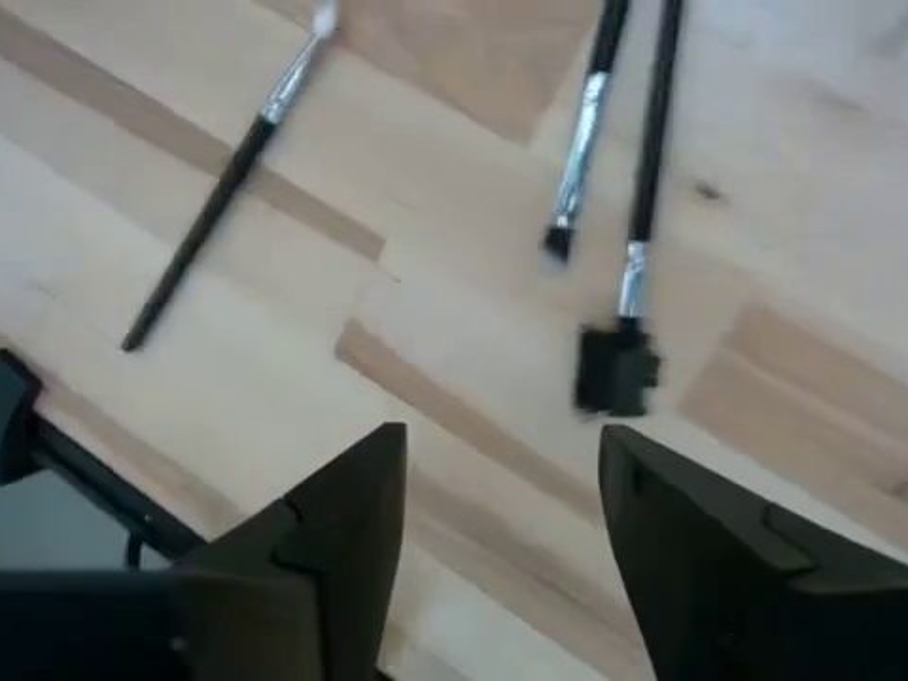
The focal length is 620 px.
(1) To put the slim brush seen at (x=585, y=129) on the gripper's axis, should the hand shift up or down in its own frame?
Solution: up
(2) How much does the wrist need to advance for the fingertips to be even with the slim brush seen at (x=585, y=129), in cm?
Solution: 8.2 cm
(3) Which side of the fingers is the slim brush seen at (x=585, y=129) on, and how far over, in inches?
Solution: 1.1 in right
